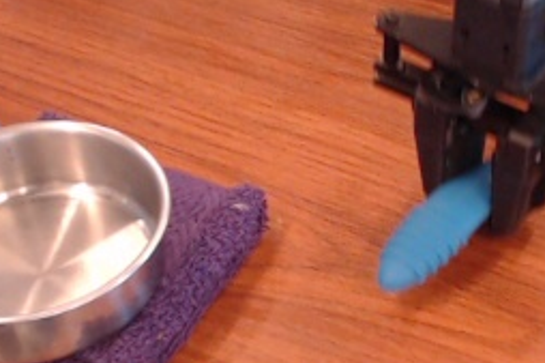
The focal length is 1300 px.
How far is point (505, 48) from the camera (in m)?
0.428
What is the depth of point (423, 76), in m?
0.472
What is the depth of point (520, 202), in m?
0.463
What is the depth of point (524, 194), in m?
0.459
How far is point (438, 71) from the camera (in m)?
0.463
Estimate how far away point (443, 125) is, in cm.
46.4
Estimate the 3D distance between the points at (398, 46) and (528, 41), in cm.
6.5
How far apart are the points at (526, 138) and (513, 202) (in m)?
0.031
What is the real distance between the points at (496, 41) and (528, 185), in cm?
5.5
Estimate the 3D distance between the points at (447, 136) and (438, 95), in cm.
1.7
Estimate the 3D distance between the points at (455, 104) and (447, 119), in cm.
0.6
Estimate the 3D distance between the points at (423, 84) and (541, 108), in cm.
4.4
